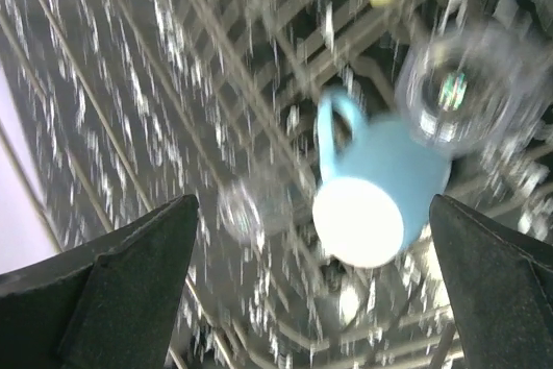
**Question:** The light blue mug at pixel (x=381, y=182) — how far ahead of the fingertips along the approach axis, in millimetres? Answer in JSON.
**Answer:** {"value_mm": 51}

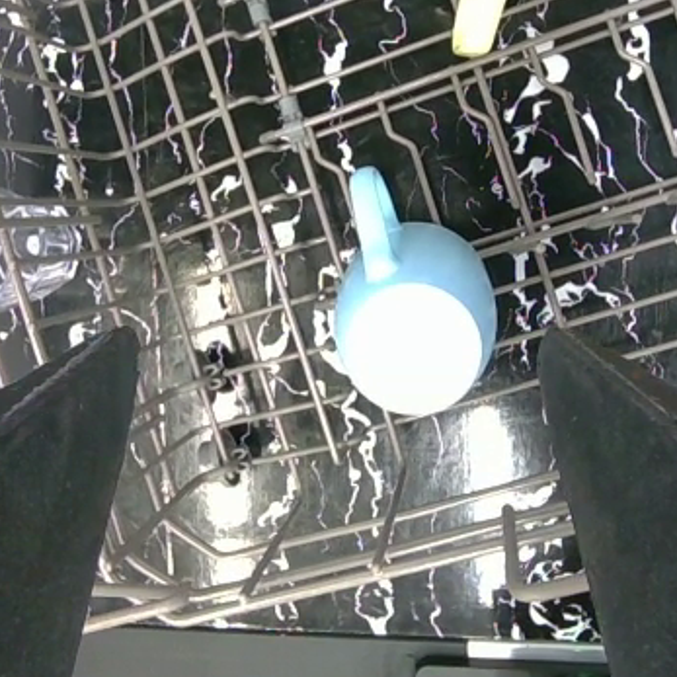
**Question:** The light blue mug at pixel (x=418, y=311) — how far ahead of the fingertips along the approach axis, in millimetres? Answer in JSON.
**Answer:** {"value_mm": 104}

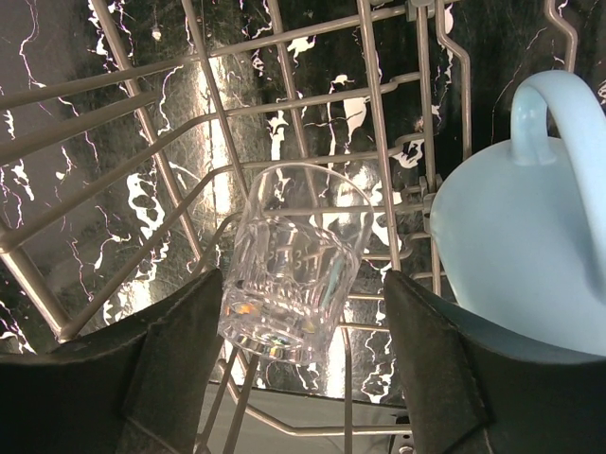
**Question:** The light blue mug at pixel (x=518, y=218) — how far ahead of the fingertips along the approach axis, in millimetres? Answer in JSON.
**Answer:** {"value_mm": 10}

